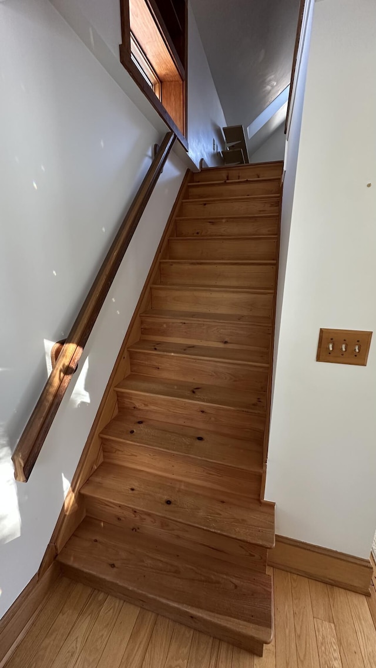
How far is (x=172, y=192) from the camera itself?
94.3 inches

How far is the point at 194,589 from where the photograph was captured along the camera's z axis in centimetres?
110

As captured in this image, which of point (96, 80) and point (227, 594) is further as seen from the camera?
point (96, 80)

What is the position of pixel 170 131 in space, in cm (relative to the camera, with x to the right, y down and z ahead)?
(-12, -141, 202)

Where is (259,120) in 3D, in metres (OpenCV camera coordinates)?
(1.27, -3.80, 5.17)

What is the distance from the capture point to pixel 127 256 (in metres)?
1.74

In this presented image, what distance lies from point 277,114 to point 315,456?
6318 mm

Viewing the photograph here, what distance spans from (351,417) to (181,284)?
1387mm

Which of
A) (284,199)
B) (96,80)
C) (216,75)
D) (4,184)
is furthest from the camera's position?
(216,75)

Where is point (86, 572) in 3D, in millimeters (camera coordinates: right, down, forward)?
(-407, 956, 1165)

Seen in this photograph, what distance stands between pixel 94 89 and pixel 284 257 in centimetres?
117

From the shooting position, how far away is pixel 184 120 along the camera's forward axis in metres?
2.64

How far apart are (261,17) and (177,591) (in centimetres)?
462

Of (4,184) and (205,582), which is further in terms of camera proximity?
(205,582)

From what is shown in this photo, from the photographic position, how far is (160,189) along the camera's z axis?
2.16 m

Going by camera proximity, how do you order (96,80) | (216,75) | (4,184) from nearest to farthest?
(4,184)
(96,80)
(216,75)

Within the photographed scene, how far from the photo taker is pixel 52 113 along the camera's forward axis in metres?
1.10

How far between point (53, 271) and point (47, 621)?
1.33m

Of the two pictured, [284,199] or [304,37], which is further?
[284,199]

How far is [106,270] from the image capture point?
1.32 meters

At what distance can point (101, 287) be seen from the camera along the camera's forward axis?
1280 mm

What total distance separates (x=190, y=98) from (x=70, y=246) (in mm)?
2486

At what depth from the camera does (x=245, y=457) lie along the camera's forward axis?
1.33 metres
